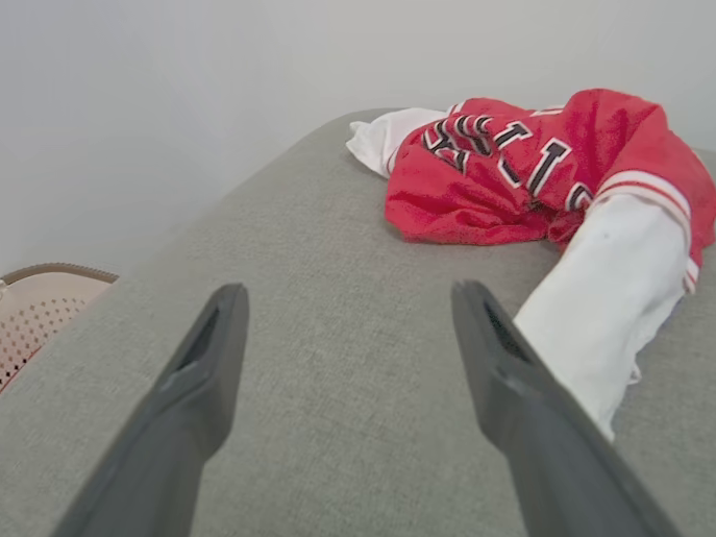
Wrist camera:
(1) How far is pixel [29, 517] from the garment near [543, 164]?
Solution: 0.294 metres
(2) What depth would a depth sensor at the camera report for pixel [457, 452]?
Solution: 0.217 metres
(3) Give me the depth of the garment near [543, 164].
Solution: 0.287 metres
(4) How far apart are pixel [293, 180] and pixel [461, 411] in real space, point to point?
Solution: 0.215 metres
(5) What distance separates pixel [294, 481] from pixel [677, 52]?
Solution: 0.581 metres
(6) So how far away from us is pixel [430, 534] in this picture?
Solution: 0.199 metres
